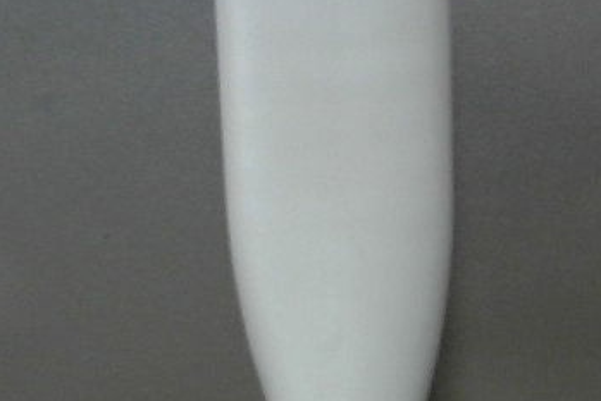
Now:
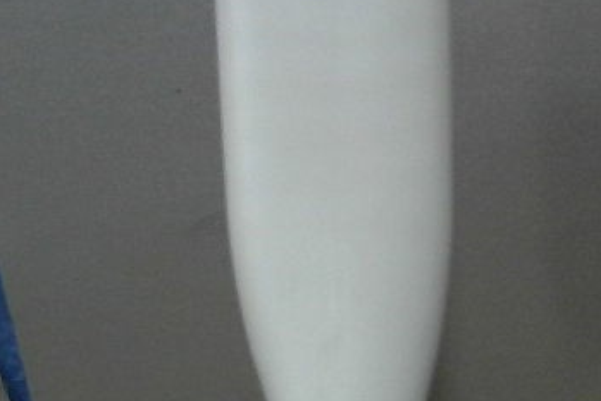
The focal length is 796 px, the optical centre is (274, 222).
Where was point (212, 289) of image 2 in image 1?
out of view
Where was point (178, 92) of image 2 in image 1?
out of view
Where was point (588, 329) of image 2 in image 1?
hidden
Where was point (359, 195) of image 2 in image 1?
moved
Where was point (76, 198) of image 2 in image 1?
out of view
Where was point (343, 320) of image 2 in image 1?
moved
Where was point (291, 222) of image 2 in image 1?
moved
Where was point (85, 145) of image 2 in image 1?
out of view
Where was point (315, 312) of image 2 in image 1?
moved
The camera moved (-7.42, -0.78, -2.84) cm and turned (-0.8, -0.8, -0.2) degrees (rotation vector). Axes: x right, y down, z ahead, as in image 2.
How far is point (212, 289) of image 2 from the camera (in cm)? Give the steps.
Same point in image 1: out of view, so can't triangulate
Depth ≈ 24.2 cm
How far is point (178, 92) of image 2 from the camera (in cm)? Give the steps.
Same point in image 1: out of view, so can't triangulate
Depth ≈ 24.1 cm
